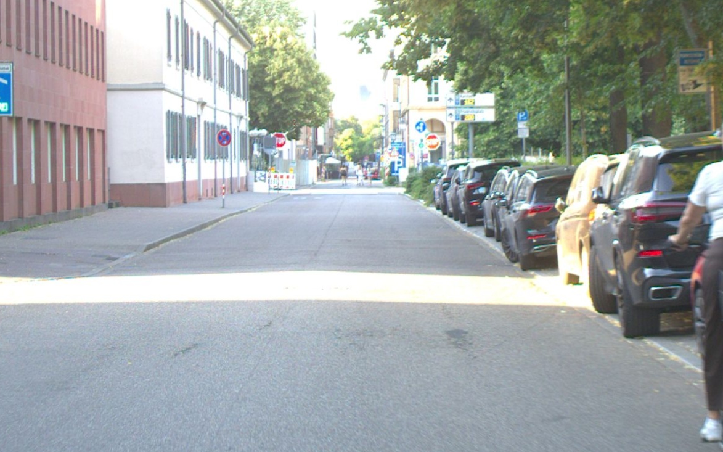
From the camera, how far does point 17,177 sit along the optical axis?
146 feet

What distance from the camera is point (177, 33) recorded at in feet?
231

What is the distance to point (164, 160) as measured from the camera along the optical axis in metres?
70.4

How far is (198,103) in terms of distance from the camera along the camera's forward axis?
75.9 meters

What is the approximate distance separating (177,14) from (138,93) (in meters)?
2.94

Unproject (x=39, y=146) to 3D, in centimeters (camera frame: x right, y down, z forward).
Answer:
(-729, -179, 4755)

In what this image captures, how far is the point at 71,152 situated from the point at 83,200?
8.69 feet

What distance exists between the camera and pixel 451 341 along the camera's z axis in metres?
18.4

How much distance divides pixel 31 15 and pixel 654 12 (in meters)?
16.0

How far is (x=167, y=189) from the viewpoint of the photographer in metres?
70.4

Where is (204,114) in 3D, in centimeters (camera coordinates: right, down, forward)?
(-593, -417, 7931)

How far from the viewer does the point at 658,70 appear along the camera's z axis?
160 feet

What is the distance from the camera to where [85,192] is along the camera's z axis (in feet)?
184

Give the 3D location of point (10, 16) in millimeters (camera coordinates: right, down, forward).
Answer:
(-7206, -4263, 43123)

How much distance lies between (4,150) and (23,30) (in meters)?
3.97

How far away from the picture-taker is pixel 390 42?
52102mm
